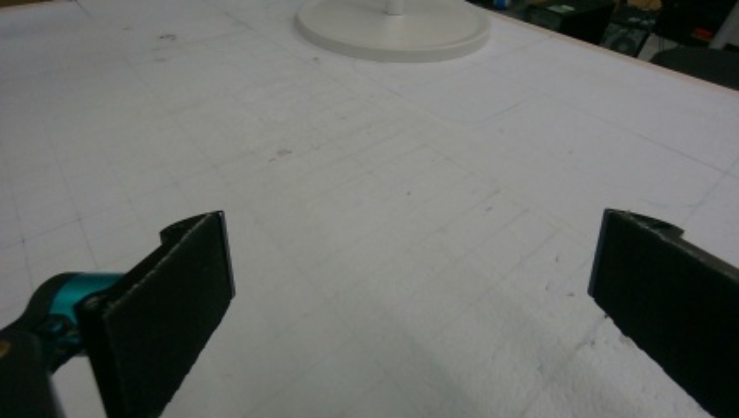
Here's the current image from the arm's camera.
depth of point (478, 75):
33.0 centimeters
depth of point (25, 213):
19.4 centimeters
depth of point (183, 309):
7.1 centimeters
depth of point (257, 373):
13.7 centimeters
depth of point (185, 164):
22.7 centimeters
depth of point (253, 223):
19.3 centimeters
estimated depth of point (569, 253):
18.3 centimeters
